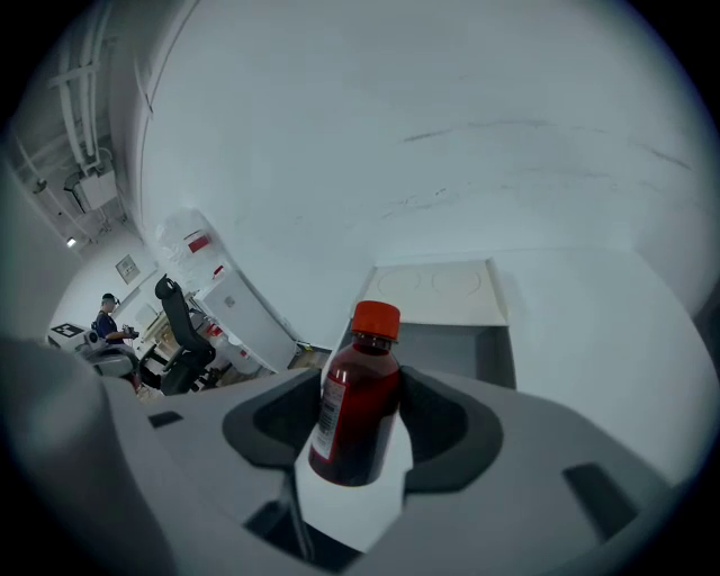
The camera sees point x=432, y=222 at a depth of 40 cm.
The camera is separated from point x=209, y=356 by 103 cm.
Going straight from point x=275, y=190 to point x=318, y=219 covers 19 cm.
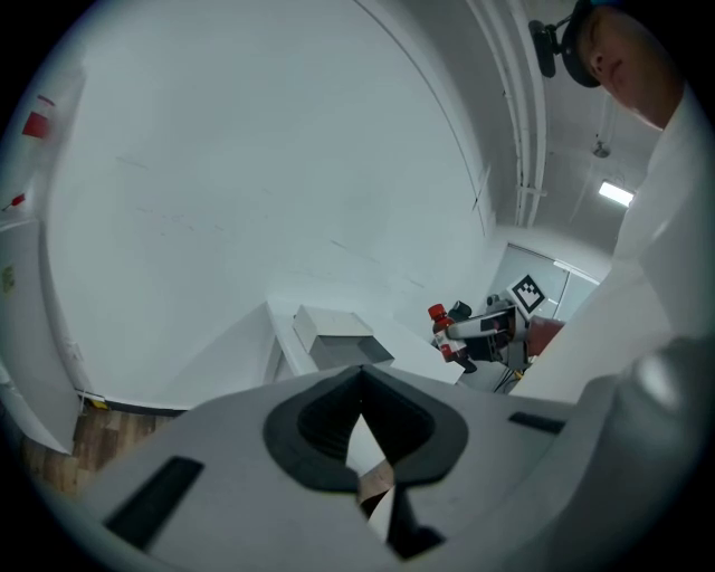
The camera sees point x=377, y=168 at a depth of 64 cm.
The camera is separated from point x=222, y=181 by 36 cm.
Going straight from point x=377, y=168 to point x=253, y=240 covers 58 cm.
